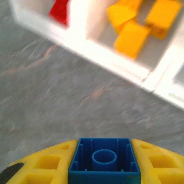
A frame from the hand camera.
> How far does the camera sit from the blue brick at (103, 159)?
That's 0.089 m.
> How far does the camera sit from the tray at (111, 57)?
That's 0.188 m.
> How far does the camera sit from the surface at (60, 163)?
That's 0.066 m.
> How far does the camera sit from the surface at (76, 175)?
That's 0.065 m.
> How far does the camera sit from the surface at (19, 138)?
That's 0.260 m.
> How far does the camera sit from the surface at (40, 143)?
That's 0.249 m.
